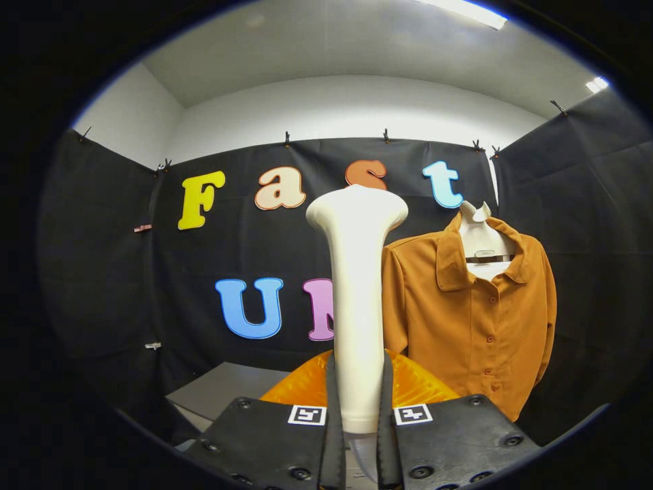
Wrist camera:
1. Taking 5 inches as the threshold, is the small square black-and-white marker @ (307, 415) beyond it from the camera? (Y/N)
N
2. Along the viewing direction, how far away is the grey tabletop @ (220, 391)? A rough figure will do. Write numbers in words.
fifteen inches
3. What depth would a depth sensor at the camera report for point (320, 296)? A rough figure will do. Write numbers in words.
thirty-five inches
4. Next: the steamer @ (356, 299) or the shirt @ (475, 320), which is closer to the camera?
the steamer
